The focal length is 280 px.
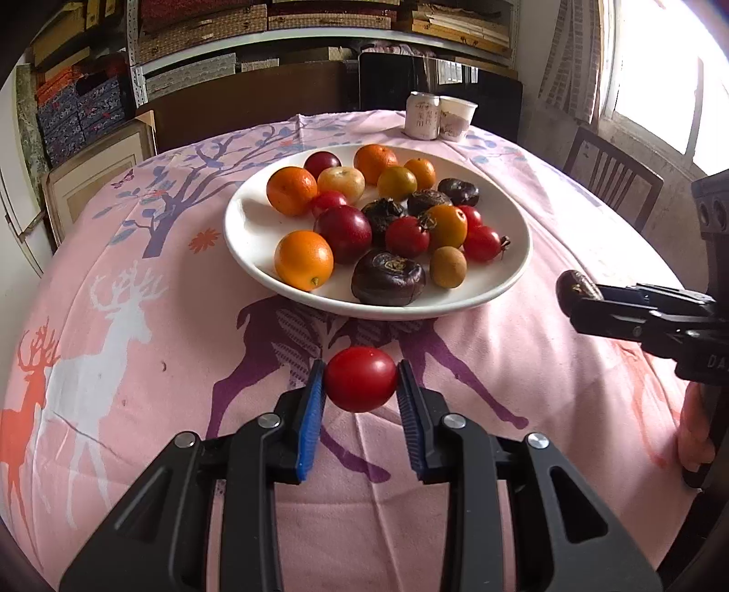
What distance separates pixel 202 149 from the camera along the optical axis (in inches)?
16.52

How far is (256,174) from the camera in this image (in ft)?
0.798

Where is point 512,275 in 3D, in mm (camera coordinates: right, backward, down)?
(98, -161, -16)

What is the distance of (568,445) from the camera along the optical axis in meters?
0.115

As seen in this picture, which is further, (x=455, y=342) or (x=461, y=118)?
(x=461, y=118)

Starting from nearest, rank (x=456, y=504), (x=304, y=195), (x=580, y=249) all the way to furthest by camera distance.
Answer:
(x=456, y=504) < (x=304, y=195) < (x=580, y=249)

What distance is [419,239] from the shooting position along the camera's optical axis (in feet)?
0.586

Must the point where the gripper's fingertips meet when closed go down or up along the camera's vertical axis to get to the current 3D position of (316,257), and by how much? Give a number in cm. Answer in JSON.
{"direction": "up", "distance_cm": 6.0}

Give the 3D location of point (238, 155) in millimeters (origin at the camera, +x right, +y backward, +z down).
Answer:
(-204, -393, -242)

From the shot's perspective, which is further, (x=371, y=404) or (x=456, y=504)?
(x=371, y=404)

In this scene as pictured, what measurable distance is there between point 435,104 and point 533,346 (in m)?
0.454

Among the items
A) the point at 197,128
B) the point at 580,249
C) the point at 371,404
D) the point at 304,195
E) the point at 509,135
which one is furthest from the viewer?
the point at 509,135

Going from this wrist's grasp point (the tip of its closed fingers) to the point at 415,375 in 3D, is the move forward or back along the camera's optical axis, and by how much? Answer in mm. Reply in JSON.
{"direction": "forward", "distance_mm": 24}

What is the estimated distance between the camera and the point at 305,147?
0.401 metres

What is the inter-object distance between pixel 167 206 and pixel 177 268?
5.94 inches

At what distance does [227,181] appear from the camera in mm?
310

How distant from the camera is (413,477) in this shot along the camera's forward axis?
0.115 metres

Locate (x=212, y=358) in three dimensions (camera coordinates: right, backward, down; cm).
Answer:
(-9.3, -15.5, 3.6)

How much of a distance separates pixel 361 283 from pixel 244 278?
9.7 cm

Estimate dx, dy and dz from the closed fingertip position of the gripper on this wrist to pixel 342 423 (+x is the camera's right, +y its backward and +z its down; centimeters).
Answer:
(-0.9, -0.4, 2.9)

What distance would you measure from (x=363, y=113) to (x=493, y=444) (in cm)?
70.0

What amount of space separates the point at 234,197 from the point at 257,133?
351mm

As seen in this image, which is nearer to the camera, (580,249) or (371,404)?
(371,404)

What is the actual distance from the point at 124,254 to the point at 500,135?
5.484 feet

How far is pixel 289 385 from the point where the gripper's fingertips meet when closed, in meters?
0.045

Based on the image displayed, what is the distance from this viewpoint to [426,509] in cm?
10.3

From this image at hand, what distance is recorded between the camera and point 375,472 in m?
0.117
